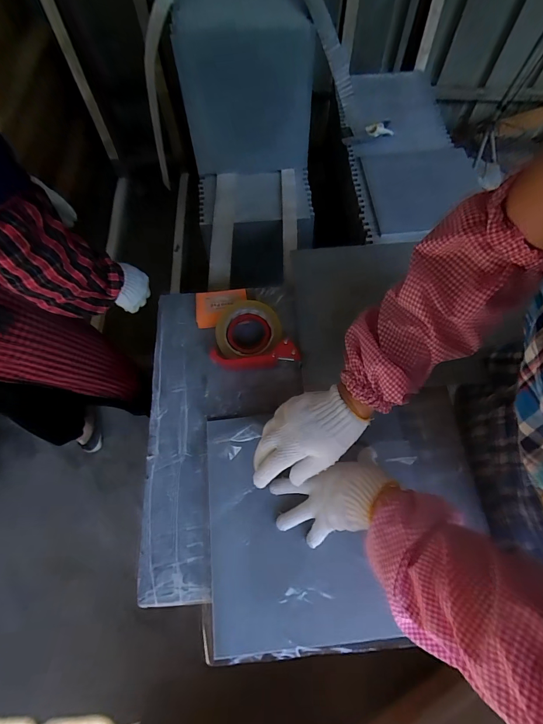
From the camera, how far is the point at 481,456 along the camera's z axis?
20.97 inches

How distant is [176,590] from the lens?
47.2 cm

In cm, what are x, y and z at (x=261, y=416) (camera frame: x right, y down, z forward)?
(-1.6, 8.7, 55.0)

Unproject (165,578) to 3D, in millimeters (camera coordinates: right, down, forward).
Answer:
(-148, 302, 476)

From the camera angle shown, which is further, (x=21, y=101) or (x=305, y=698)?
(x=21, y=101)

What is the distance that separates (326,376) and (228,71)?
0.814 meters

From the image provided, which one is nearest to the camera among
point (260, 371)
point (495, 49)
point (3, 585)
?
point (260, 371)

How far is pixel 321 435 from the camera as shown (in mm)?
390

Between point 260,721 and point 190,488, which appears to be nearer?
point 190,488

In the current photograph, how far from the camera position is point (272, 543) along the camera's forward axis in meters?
0.477

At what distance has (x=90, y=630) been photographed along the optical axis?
1.000 metres

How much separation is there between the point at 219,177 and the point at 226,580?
102.9cm

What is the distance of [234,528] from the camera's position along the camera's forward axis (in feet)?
1.596

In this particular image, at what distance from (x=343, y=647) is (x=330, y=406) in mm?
312

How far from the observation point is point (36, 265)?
15.90 inches

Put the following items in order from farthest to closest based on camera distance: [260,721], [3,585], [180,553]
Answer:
[3,585]
[260,721]
[180,553]

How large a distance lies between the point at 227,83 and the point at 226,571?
1.093 meters

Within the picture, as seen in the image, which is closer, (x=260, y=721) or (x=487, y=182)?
(x=260, y=721)

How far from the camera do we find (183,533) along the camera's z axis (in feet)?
1.626

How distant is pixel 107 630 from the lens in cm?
100.7

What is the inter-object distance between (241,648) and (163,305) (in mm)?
551

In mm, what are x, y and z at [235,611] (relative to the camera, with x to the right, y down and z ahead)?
(-47, 328, 449)

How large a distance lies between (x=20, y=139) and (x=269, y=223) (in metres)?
1.138
